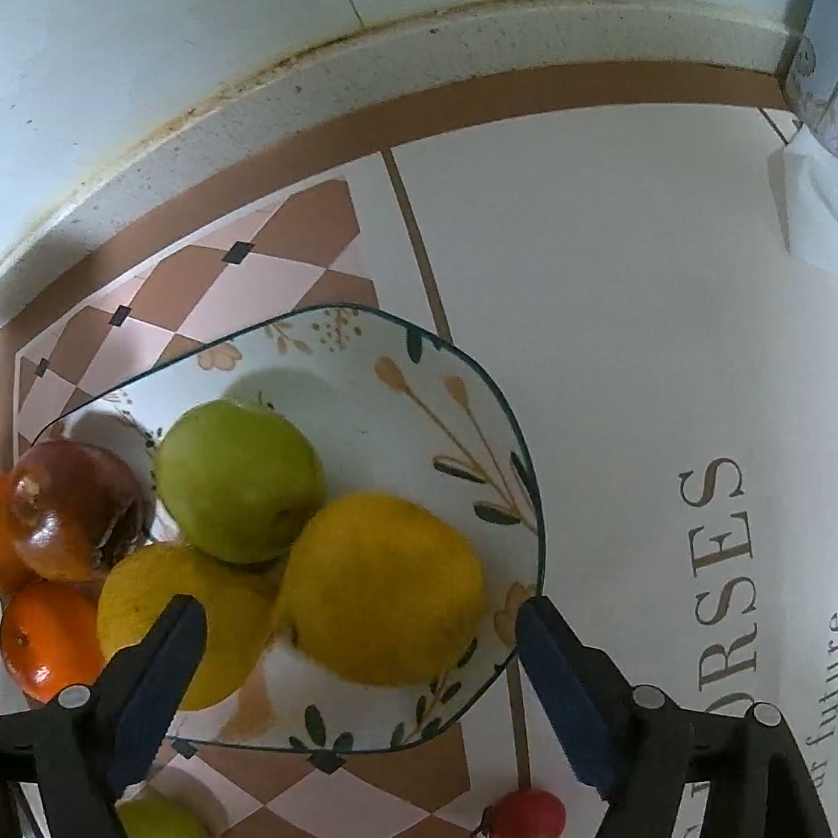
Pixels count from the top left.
> Which way should the wrist shift in the image, right or left, to go from hovering above the lemon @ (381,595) to hovering above the green apple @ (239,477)?
left
> To centre the green apple in a zoomed-in view, which direction should the image itself be dragged, right or left?
right
